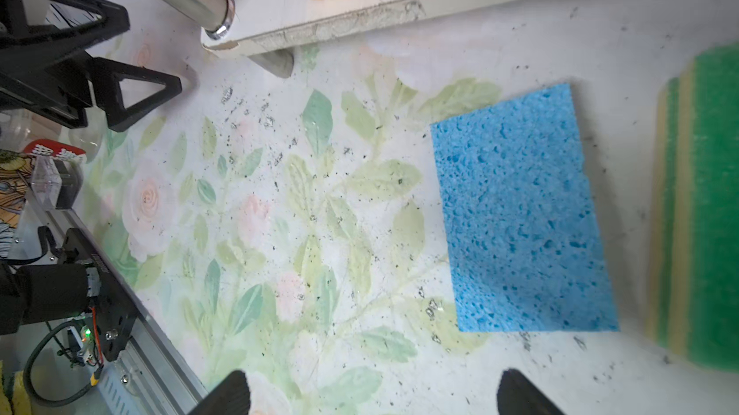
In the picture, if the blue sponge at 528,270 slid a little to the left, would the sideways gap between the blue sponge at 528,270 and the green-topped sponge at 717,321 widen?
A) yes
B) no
A) yes
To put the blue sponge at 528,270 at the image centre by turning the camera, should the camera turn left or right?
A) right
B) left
A) right
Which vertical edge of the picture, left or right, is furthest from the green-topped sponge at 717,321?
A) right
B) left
B) left
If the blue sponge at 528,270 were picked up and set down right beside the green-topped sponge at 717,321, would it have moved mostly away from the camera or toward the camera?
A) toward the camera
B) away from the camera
A) toward the camera
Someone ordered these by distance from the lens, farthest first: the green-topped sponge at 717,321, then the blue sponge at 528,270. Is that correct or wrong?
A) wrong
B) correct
A) wrong
